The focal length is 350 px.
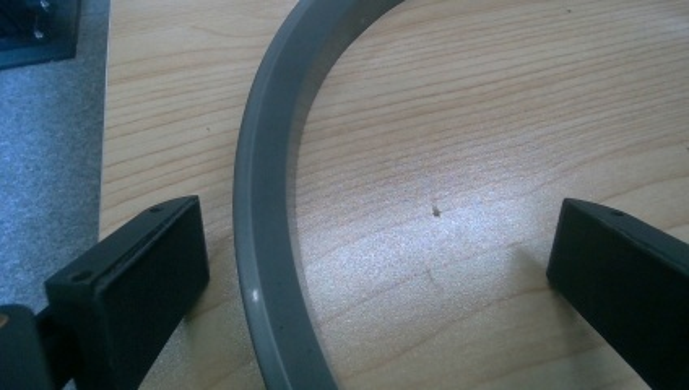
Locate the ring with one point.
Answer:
[264, 202]

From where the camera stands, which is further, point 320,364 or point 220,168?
point 220,168

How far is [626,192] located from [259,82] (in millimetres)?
116

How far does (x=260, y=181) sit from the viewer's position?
0.280 ft

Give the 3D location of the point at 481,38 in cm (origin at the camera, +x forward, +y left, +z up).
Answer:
(13.7, -5.4, 6.1)

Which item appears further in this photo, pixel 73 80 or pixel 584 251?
pixel 73 80

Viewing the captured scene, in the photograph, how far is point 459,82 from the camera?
0.417 ft

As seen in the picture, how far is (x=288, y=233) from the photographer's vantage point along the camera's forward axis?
0.084 metres

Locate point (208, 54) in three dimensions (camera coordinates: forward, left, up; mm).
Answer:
(133, 51, 53)

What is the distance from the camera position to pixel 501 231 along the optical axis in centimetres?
10.2

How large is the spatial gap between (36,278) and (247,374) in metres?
0.855

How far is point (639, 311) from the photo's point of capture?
0.065 m

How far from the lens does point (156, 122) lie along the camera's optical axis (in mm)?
119

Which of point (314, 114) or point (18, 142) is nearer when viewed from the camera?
point (314, 114)

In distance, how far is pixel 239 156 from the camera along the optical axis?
0.088 metres

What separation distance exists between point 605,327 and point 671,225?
0.185 feet

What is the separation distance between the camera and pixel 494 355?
8.8 centimetres

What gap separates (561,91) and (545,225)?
5.4 centimetres
